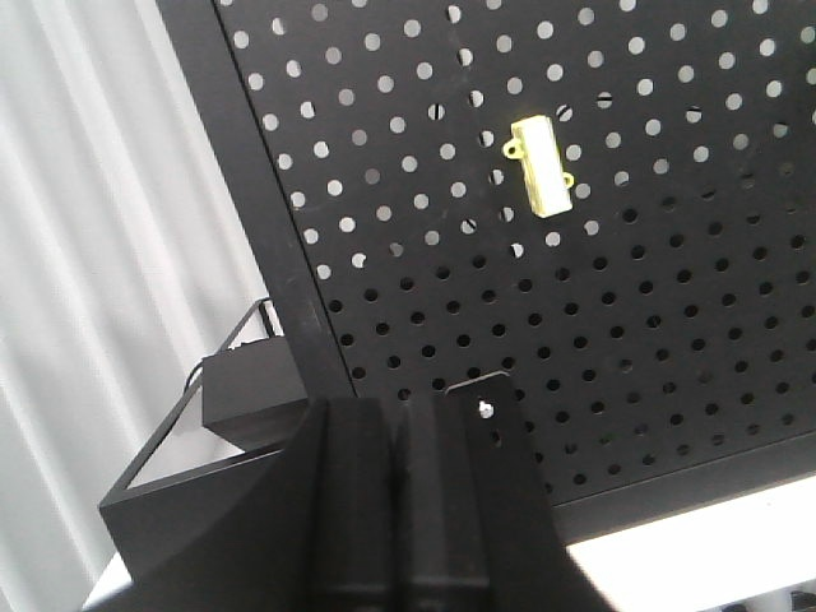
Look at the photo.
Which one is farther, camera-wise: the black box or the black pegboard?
The black box

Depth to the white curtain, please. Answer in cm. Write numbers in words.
Ninety-five centimetres

